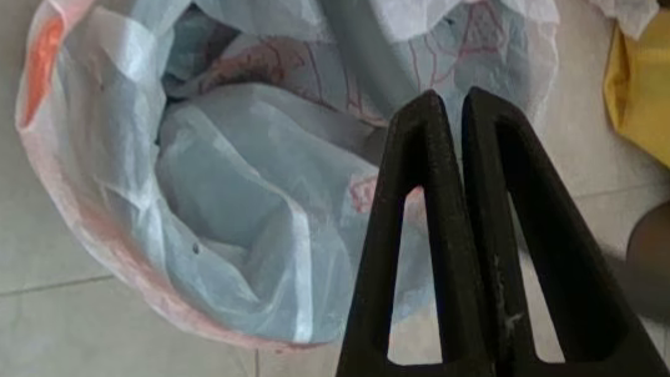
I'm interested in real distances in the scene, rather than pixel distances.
Input: Could you work out the distance between point (167, 175) and point (602, 111)?
Output: 25 inches
Input: camera to point (25, 126) distance pls
Output: 14 inches
Input: Is point (58, 112) set back farther from the camera than point (167, 175)? Answer yes or no.
Output: No
Input: Checking: how far is point (189, 55) from my camera right now?
Output: 20 inches
Input: what is distance between point (480, 13) and point (25, 126)
Output: 10 inches
Input: What depth does the camera see point (602, 111) at?
Output: 36 inches
